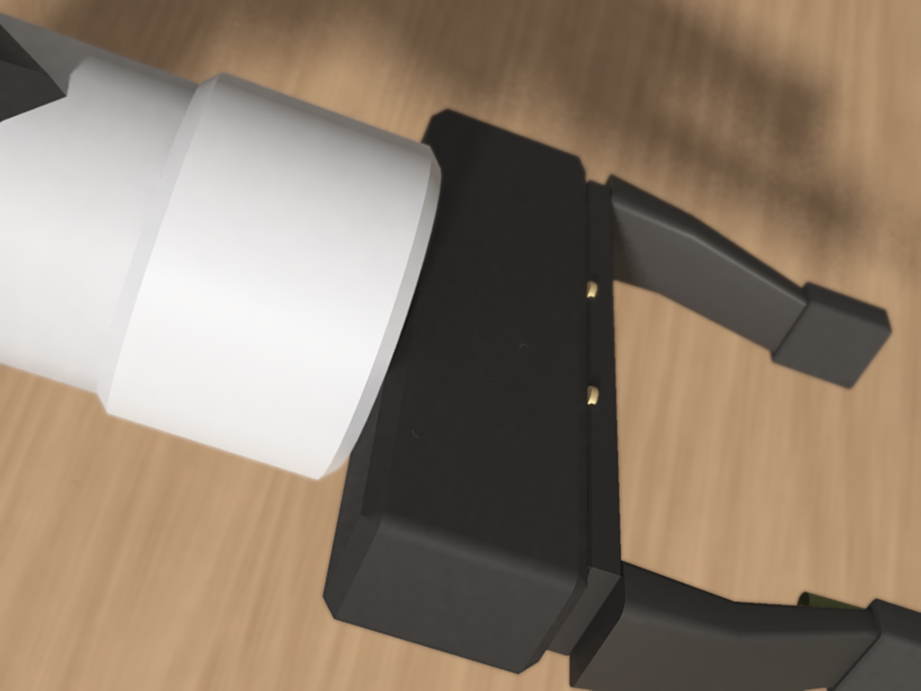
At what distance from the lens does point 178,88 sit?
0.254m

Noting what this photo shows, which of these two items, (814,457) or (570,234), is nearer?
(570,234)

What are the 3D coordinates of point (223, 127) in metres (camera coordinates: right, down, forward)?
(-0.041, -0.038, 0.244)

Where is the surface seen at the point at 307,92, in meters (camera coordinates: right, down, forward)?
(-0.062, -0.102, 0.566)

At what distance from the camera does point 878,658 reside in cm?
24.7

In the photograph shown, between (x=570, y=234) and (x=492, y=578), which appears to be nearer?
(x=492, y=578)

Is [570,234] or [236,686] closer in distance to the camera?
[570,234]

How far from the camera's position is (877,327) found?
0.324 m

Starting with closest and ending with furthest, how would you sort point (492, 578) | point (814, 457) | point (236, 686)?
point (492, 578), point (236, 686), point (814, 457)

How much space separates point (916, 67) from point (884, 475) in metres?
0.187

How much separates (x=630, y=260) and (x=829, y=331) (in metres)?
0.049

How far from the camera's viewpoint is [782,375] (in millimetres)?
488

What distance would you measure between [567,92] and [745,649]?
0.362m

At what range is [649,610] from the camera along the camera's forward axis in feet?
0.741

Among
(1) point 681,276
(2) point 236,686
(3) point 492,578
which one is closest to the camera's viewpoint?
(3) point 492,578

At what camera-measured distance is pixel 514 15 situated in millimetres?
585

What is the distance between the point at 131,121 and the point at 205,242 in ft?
0.086

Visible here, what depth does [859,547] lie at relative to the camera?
0.453 meters

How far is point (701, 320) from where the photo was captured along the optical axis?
50.1cm

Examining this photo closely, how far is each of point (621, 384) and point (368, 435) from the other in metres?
0.256

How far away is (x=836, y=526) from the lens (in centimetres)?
45.7

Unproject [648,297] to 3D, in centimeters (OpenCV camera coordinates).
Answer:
(6.8, -1.7, 50.7)

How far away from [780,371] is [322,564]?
171mm
